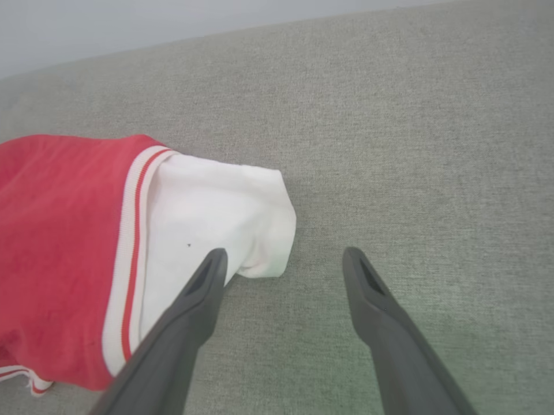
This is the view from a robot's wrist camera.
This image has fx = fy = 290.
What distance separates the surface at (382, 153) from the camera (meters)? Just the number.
0.189
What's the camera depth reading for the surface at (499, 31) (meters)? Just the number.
0.226
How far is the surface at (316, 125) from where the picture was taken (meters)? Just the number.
0.210
